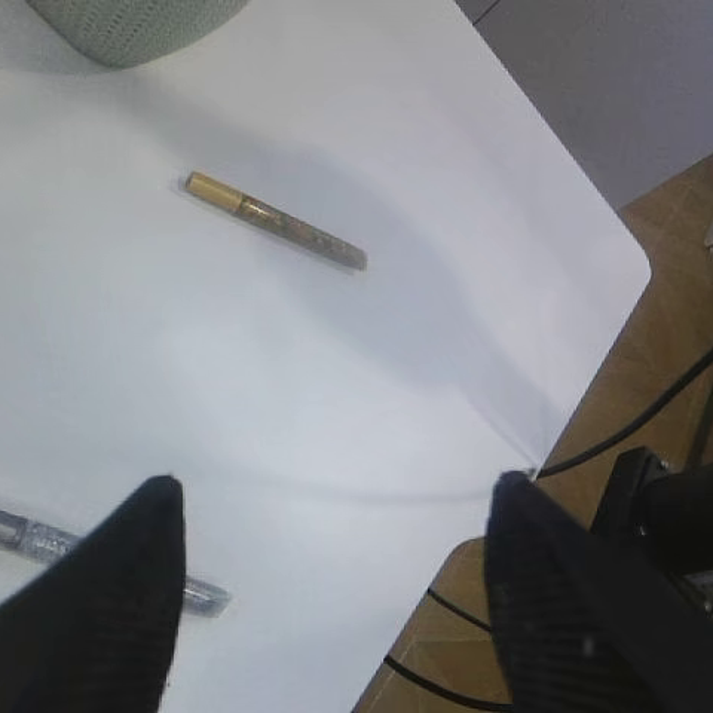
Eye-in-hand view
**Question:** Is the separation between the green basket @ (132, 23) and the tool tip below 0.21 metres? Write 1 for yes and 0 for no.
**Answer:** 0

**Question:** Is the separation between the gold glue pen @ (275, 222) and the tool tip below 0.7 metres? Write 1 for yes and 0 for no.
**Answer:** 1

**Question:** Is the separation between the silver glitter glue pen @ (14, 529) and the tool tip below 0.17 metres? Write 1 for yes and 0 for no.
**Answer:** 0

